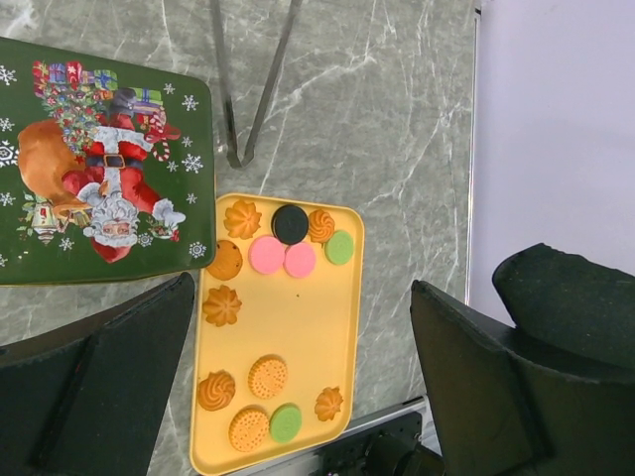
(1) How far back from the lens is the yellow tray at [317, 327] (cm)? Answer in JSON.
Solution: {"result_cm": 50.0}
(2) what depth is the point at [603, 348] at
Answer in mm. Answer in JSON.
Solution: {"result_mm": 86}
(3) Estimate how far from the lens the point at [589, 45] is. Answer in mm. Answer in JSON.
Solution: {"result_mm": 594}
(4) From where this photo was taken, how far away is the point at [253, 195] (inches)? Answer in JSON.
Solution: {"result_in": 16.8}
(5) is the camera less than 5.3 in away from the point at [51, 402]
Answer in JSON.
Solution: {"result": true}
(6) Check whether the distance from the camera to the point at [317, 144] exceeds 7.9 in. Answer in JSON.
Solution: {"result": true}
